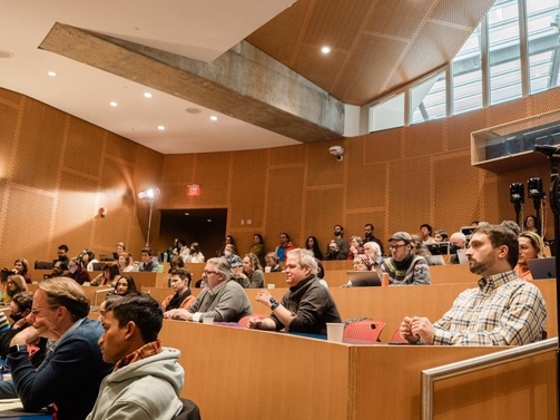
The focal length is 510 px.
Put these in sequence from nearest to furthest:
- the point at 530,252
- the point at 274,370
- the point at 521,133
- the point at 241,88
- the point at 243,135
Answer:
the point at 274,370
the point at 530,252
the point at 521,133
the point at 241,88
the point at 243,135

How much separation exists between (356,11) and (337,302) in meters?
5.34

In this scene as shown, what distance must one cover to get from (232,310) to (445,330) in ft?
6.19

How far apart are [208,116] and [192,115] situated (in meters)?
0.32

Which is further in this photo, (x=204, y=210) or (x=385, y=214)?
(x=204, y=210)

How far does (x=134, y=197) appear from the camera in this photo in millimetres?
11893

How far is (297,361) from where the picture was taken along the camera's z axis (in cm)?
197

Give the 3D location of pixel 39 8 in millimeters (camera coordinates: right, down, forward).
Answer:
(-2828, -2411, 6535)

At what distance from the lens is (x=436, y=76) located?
29.9 ft

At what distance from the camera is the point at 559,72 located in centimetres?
713

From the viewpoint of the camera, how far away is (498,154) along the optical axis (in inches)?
282

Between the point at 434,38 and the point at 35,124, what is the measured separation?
24.0ft

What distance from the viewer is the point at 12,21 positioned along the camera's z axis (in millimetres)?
6906

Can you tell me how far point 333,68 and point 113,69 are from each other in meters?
3.69

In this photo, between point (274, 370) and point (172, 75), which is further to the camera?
point (172, 75)

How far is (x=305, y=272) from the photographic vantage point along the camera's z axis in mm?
3228

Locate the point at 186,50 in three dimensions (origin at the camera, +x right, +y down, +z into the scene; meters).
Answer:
(-1.29, -2.26, 7.49)

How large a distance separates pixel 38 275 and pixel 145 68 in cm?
429

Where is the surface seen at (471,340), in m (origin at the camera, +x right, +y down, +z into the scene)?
(0.78, 0.53, 2.00)

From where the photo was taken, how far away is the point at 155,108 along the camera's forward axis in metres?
9.66

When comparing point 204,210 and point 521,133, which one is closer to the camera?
point 521,133

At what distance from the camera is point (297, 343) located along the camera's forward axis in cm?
200

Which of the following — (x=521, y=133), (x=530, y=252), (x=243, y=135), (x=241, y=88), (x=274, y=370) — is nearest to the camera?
(x=274, y=370)
